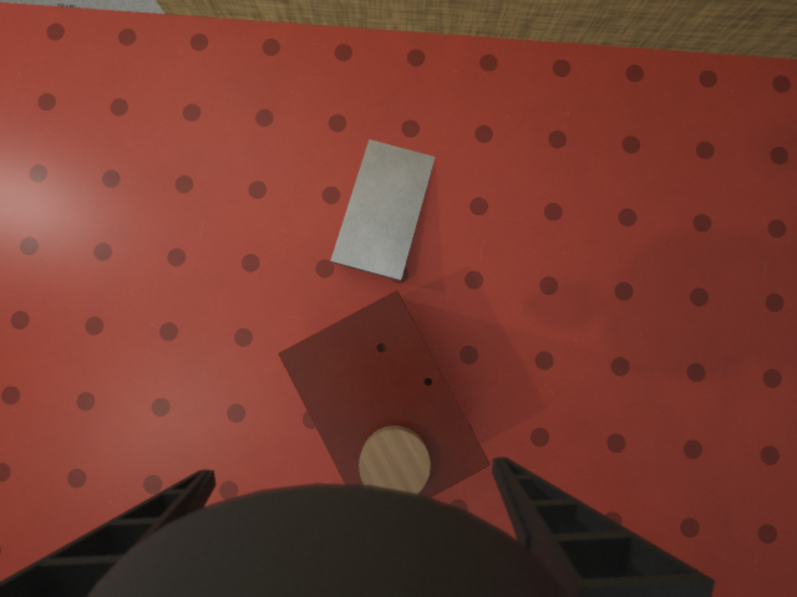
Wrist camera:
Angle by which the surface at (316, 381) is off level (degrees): 0°
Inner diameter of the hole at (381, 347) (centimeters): 0.5 cm
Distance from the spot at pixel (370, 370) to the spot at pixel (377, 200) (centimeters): 13.4 cm
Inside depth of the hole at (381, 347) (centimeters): 0.4 cm
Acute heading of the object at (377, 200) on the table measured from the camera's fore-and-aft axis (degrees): 20°
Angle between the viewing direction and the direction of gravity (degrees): 3°
